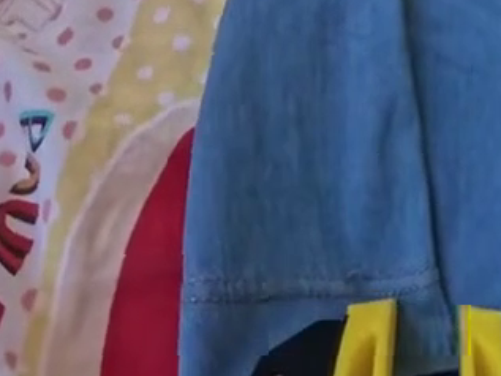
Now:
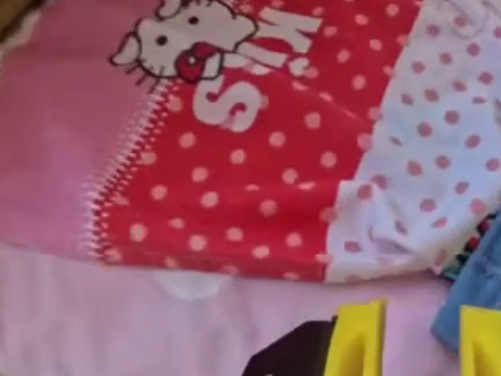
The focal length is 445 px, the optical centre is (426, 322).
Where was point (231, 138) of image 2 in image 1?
out of view
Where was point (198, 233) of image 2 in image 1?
out of view
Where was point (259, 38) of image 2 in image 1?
out of view
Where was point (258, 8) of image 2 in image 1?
out of view
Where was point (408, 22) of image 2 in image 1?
out of view
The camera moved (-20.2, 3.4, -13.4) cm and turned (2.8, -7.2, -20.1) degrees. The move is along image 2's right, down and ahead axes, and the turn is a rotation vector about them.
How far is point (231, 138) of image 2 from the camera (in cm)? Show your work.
Same point in image 1: out of view, so can't triangulate
Estimated depth ≈ 25.3 cm
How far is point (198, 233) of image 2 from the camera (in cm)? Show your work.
Same point in image 1: out of view, so can't triangulate
Estimated depth ≈ 23.6 cm
